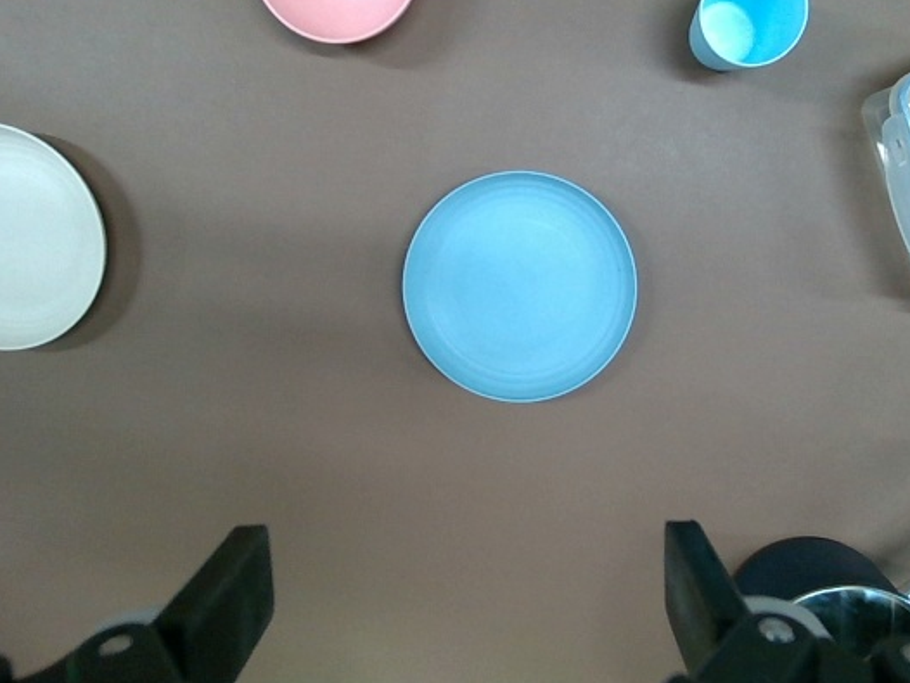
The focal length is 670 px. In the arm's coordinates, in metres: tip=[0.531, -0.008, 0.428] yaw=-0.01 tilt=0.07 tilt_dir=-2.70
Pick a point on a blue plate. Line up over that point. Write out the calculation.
Blue plate: pixel (519, 272)
Where the gripper would land: (526, 285)
Offset right in the image ≈ -0.006 m
Offset up in the image ≈ 0.012 m
Image right, in the arm's axes = (cos(yaw), sin(yaw)) = (cos(-0.01), sin(-0.01)) = (1.000, -0.010)
Image up, in the arm's axes = (-sin(yaw), cos(yaw)) = (0.010, 1.000)
Move = offset right × image right + offset up × image up = -0.006 × (1.000, -0.010) + 0.012 × (0.010, 1.000) = (-0.006, 0.012) m
Target = tip + move = (0.531, -0.008) + (-0.006, 0.012) = (0.525, 0.004) m
Length of the move = √((-0.006)² + 0.012²) = 0.013 m
Lined up to begin with (within 0.02 m)? 0.013 < 0.02, so yes
